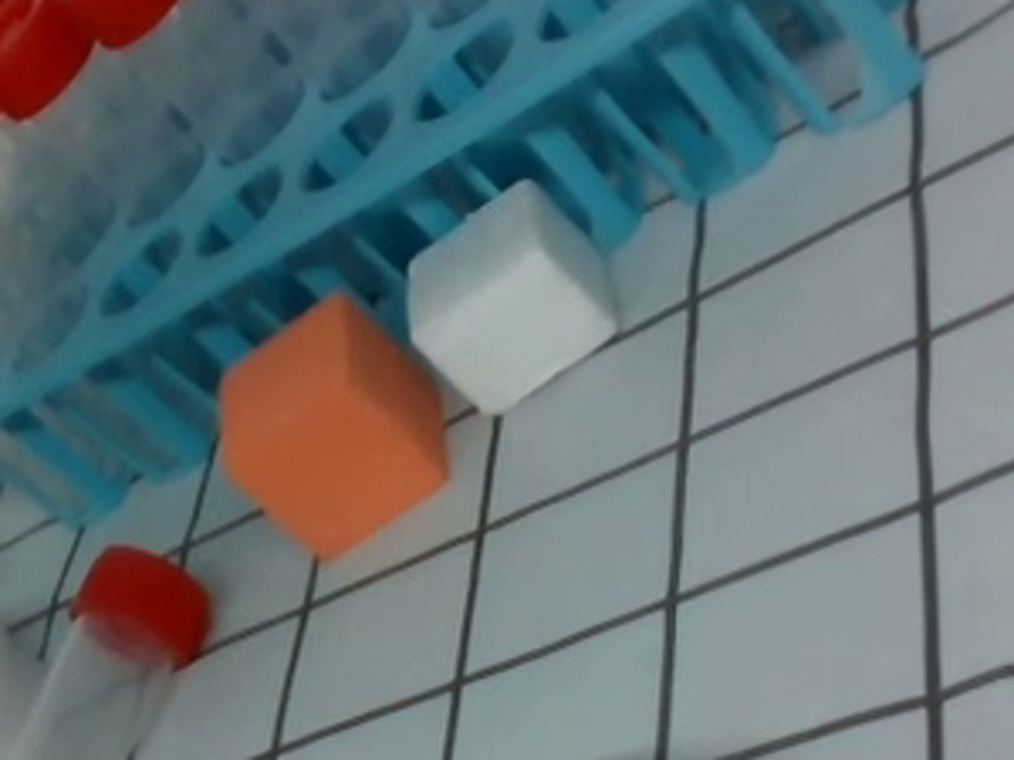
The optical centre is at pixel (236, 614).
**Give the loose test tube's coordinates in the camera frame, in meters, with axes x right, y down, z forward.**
[-0.039, 0.026, 0.467]

